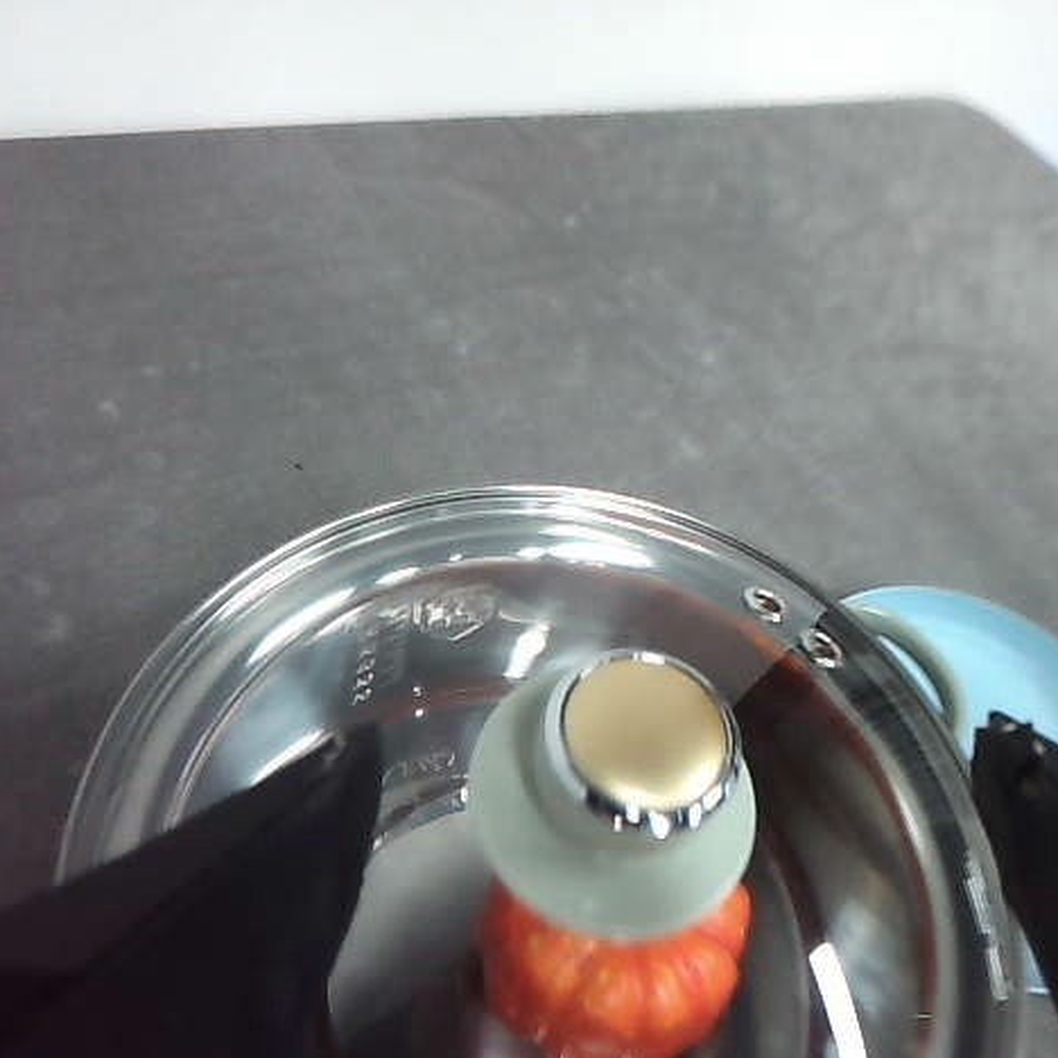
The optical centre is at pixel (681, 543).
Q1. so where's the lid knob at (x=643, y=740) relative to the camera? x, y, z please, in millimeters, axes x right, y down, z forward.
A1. -9, 44, 229

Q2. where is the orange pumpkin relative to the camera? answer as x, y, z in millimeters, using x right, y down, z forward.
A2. -20, 125, 280

